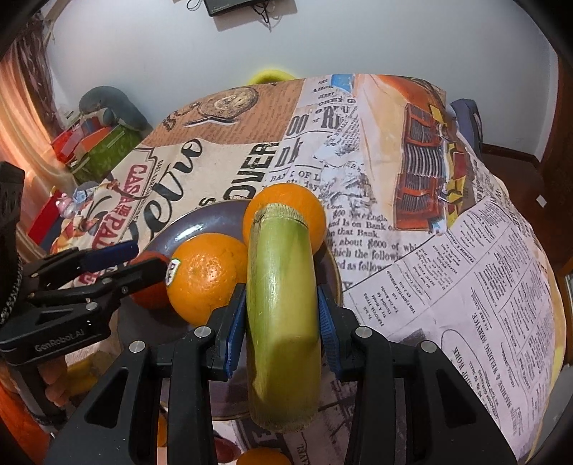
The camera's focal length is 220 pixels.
What's the extra depth of the spot at [153, 215] beyond the spot at [357, 251]? -> 9.6 cm
Quick check: how far is the spot at [153, 215] from the spot at [205, 80]? -> 113.6 cm
Measure how far the spot at [278, 148] and the spot at [178, 357] are from each other. -> 28.8 cm
In this picture, how far from the camera is the spot at [181, 154]? -> 32.7 cm
Given the spot at [205, 80] and the spot at [178, 357], return the one farther from the camera. -> the spot at [205, 80]
How far does the camera sit from the spot at [278, 148]? -> 29.5 cm
